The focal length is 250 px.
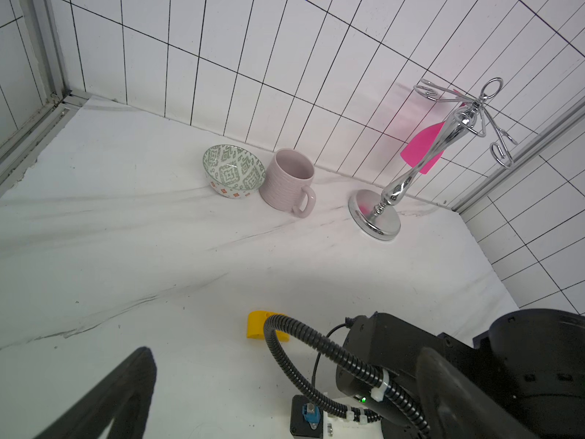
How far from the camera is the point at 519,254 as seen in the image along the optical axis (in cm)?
73.6

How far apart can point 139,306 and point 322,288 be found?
0.929ft

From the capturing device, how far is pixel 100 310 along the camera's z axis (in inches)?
11.23

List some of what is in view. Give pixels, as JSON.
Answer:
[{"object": "rounded yellow brick", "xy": [258, 323]}]

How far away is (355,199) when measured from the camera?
2.025ft

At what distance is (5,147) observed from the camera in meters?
0.39

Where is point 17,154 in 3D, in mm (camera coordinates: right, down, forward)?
(-415, -92, 365)

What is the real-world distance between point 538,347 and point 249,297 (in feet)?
1.02

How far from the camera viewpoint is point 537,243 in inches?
27.75

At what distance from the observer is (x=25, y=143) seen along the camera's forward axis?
38.0cm

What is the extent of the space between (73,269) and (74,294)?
0.03 meters

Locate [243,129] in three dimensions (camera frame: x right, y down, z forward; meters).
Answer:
(-0.118, -0.205, 0.604)

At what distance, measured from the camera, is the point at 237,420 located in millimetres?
282

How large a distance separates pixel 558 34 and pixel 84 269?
3.146ft

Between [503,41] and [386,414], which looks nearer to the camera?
[386,414]

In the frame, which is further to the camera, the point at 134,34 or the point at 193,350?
the point at 134,34

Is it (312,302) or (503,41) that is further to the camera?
(503,41)

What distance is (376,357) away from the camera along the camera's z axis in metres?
0.16
